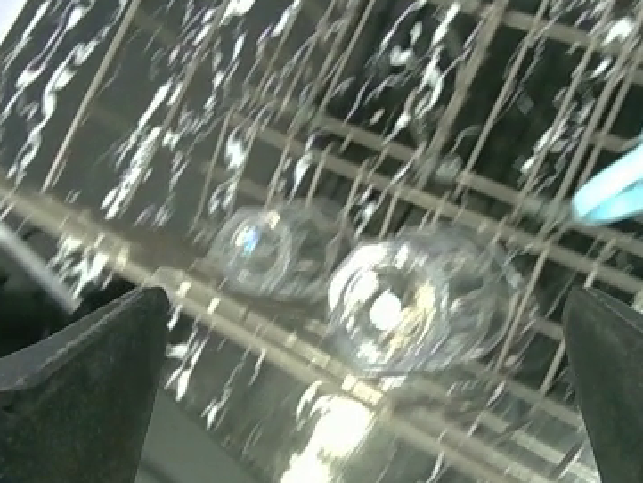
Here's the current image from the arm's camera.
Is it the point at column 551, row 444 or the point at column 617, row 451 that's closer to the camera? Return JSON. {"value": "point at column 617, row 451"}
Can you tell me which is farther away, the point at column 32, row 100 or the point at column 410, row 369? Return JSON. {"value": "point at column 32, row 100"}
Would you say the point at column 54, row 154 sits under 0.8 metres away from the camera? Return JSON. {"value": true}
